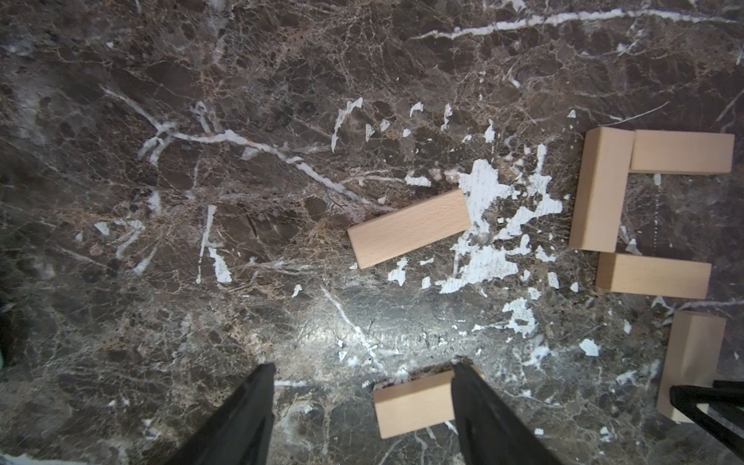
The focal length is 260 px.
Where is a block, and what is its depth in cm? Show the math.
Position in the image: (435, 218)
Edge pixels: (353, 249), (466, 207)
Apparent size = √((466 − 353)² + (249 − 207)²) = 121 px
Physical size ≈ 8.9 cm
Distance from the camera = focal length × physical size / apparent size = 260 × 8.9 / 121 = 19.1 cm
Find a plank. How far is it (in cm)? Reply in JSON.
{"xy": [629, 273], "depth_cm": 21.0}
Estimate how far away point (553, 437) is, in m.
0.232
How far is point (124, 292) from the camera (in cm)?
18.9
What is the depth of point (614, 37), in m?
0.208
